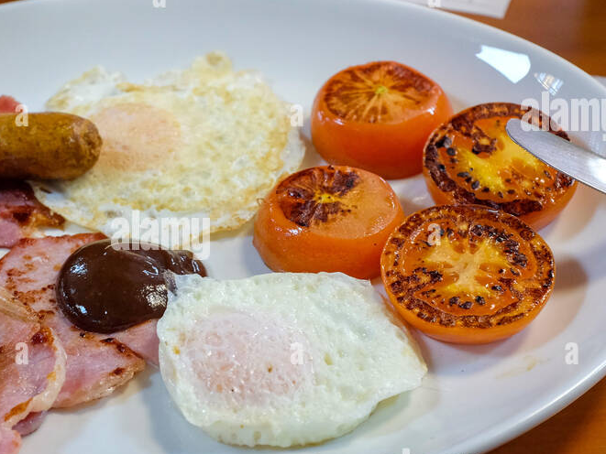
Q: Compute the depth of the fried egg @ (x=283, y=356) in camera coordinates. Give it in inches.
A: I'd estimate 15.4 in.
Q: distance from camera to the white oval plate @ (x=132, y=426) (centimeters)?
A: The depth is 39.4 cm.
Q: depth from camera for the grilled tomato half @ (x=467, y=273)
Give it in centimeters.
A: It's 40.6 cm away.
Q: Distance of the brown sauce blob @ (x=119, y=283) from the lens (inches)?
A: Around 16.8 in.
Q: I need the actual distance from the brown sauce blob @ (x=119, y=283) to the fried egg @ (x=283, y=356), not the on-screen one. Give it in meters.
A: Close to 0.068 m.
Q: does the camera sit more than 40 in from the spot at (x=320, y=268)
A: nope
